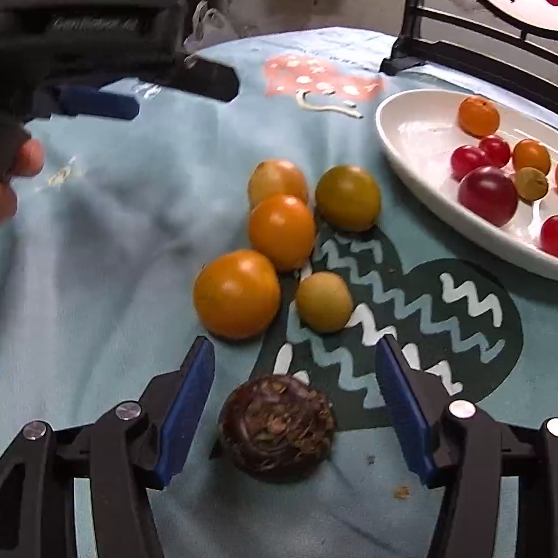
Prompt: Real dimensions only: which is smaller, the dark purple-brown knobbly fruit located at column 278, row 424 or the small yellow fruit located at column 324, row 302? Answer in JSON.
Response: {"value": "small yellow fruit"}

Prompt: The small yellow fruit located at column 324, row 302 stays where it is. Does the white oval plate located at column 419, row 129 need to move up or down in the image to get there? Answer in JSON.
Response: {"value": "down"}

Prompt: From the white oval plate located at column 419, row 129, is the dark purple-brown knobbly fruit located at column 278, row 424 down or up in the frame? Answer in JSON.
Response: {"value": "down"}

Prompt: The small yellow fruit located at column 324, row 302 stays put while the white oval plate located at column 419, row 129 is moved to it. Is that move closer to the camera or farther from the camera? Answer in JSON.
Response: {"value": "closer"}

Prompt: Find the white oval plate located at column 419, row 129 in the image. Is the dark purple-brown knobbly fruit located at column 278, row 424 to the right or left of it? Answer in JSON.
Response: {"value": "left"}

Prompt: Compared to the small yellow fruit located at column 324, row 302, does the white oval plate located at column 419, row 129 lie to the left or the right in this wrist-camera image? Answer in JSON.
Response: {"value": "right"}

